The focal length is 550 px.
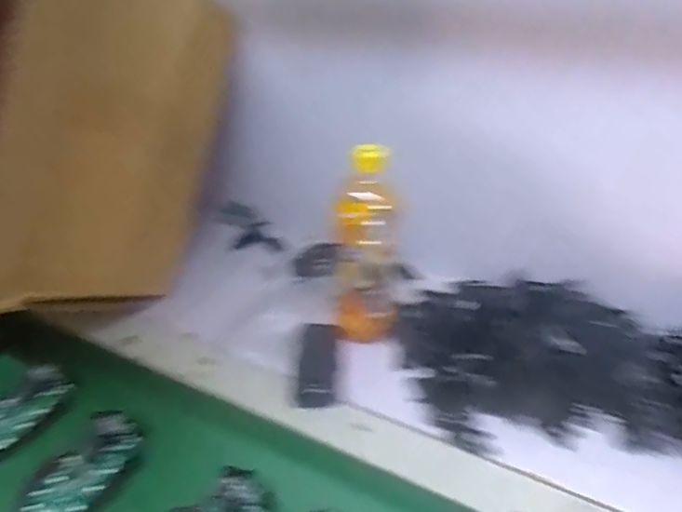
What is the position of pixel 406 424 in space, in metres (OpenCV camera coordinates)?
(0.062, 0.161, 0.520)

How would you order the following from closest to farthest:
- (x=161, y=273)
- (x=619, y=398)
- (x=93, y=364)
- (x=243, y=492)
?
1. (x=243, y=492)
2. (x=619, y=398)
3. (x=93, y=364)
4. (x=161, y=273)

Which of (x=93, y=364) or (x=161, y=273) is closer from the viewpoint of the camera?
(x=93, y=364)

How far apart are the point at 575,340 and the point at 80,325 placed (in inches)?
20.93

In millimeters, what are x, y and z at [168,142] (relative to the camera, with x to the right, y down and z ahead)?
(-227, -149, 721)

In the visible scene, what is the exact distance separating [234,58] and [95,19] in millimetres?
199

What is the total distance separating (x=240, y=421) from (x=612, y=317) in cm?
40.1

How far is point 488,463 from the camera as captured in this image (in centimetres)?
49.2

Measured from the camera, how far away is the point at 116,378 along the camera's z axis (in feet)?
1.83

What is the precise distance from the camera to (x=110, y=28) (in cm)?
59.4

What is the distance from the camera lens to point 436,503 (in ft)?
1.50

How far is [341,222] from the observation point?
531 mm

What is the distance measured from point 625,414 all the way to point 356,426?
252 millimetres

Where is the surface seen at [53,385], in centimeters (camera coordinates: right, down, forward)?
(-28.9, 13.0, 55.0)

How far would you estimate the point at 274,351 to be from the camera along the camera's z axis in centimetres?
58.6

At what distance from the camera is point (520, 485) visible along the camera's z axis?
0.47 meters

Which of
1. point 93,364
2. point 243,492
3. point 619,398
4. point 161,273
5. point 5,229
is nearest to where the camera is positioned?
point 243,492

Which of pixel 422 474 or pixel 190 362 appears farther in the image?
pixel 190 362

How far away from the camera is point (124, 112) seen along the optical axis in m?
0.57

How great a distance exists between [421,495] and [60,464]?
316 millimetres

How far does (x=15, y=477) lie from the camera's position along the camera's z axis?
1.554ft

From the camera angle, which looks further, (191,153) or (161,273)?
(161,273)

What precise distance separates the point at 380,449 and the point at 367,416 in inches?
1.44
